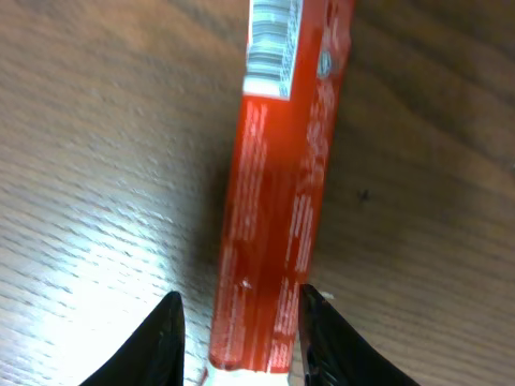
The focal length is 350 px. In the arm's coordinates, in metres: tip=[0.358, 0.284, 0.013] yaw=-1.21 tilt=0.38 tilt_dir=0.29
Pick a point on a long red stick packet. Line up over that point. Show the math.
Long red stick packet: pixel (298, 31)
Going straight down, the gripper lands at: (232, 319)
Error right in the image ≈ 0.017 m
Error up in the image ≈ 0.077 m
Image right, in the arm's axes = (cos(yaw), sin(yaw)) = (cos(-1.21), sin(-1.21)) = (0.353, -0.936)
Image up, in the arm's axes = (-sin(yaw), cos(yaw)) = (0.936, 0.353)
Move = error right · image right + error up · image up = 0.017 · (0.353, -0.936) + 0.077 · (0.936, 0.353) = (0.078, 0.011) m
New position = tip + move = (0.358, 0.284) + (0.078, 0.011) = (0.436, 0.295) m
Distance to move = √(0.078² + 0.011²) = 0.079 m
Lined up before moving (within 0.02 m)? 0.079 ≥ 0.02, so no
